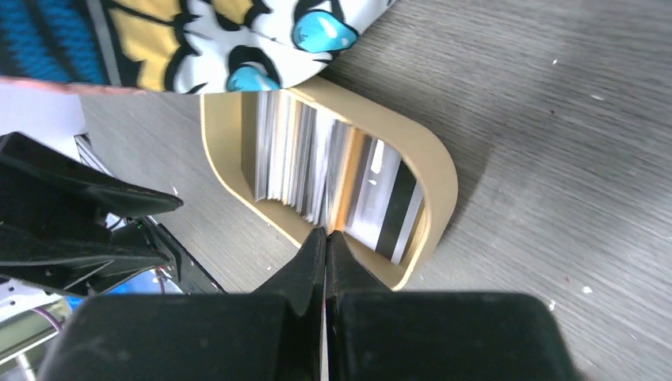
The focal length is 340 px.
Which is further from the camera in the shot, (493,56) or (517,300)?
(493,56)

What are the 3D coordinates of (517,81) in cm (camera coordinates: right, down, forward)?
(8.2, -5.0, 15.1)

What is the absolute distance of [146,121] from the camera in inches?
17.34

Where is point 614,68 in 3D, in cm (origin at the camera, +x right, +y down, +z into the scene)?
(10.7, -4.8, 12.9)

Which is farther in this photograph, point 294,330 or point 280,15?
point 280,15

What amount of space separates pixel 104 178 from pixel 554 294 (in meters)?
0.316

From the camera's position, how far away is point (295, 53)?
17.3cm

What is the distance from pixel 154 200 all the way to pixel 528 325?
0.289 metres

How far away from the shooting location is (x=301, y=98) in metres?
0.182

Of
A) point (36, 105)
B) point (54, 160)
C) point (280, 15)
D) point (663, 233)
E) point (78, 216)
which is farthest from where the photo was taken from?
point (36, 105)

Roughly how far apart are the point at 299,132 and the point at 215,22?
76 mm

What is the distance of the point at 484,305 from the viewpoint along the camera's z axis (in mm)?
33

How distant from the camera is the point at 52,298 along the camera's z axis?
0.473 m

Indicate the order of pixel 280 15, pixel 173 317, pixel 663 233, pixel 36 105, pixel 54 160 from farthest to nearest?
1. pixel 36 105
2. pixel 54 160
3. pixel 280 15
4. pixel 663 233
5. pixel 173 317

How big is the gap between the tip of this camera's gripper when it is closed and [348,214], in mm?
77

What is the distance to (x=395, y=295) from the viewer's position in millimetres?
34

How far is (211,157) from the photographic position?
0.270m

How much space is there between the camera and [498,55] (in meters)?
0.153

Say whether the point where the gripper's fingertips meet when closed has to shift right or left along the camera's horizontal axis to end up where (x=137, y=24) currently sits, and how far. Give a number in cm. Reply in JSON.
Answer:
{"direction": "left", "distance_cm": 7.9}

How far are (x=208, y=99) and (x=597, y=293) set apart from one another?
260mm

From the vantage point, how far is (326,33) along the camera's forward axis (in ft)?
0.538

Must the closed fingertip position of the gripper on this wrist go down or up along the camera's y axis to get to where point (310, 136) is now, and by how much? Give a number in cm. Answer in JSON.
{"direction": "up", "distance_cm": 5.3}

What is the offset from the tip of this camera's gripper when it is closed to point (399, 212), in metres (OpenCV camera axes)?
(0.043, -0.008, 0.056)

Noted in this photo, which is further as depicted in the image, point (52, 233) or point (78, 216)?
point (78, 216)

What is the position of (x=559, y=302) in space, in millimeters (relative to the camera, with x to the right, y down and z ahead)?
(116, 55, 173)

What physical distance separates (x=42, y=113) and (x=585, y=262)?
826 mm

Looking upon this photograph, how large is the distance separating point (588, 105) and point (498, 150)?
40mm
